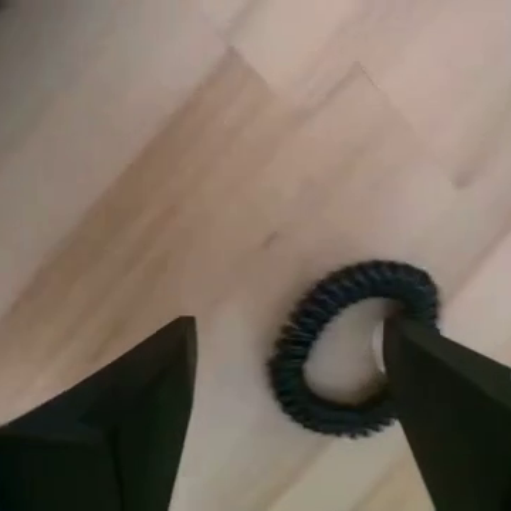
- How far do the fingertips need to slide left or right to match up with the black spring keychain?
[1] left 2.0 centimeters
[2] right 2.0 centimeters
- [2]
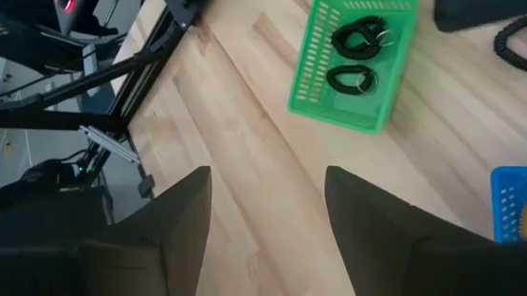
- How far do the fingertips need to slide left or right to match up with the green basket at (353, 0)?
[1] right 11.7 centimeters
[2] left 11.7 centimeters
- [1]
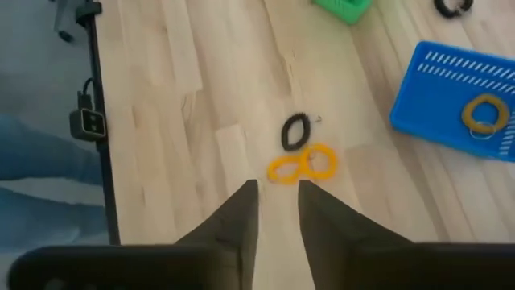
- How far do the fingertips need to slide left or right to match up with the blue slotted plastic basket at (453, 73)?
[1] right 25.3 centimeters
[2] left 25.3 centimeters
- [1]
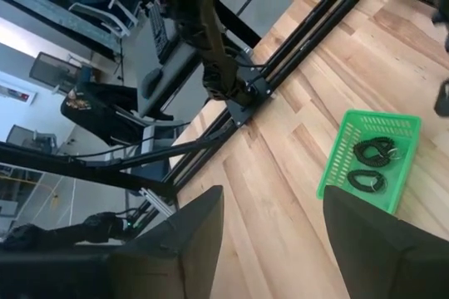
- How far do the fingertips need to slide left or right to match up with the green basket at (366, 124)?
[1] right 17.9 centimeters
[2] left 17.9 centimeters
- [1]
